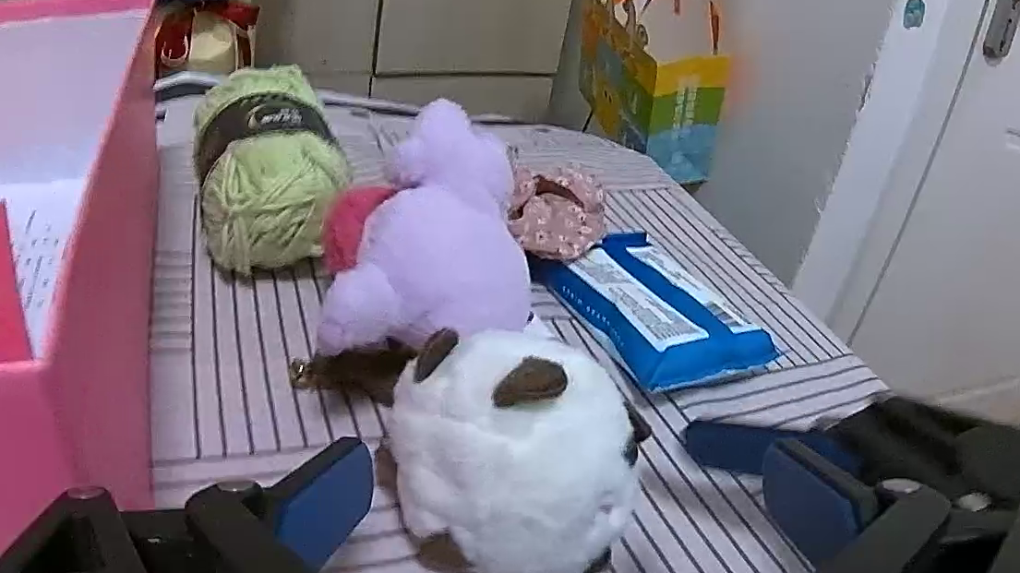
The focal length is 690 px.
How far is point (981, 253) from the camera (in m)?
0.886
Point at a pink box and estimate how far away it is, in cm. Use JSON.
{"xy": [23, 101], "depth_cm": 27.7}
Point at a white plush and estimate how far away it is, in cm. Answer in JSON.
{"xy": [531, 484], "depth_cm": 17.7}
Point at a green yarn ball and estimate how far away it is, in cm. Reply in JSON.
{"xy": [269, 189], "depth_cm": 27.5}
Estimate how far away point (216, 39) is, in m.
0.712
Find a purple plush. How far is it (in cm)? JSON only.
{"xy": [443, 260], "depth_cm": 22.0}
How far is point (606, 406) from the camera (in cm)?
19.0
